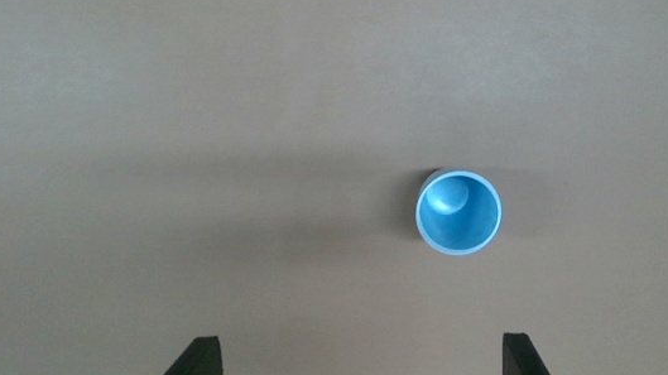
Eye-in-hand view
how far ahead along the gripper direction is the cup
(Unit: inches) 15.1 in from the fingertips.
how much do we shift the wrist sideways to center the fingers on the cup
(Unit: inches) 3.4 in to the right to line up with the cup.
